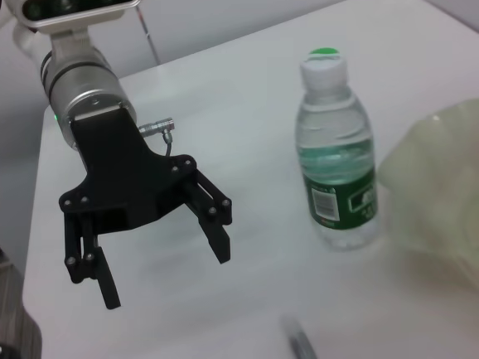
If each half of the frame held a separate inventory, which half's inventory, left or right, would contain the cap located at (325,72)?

right

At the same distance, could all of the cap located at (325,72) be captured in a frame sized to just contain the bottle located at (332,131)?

yes

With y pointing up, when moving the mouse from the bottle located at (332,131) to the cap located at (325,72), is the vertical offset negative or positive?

positive

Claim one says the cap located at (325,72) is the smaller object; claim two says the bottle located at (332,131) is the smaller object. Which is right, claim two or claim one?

claim one

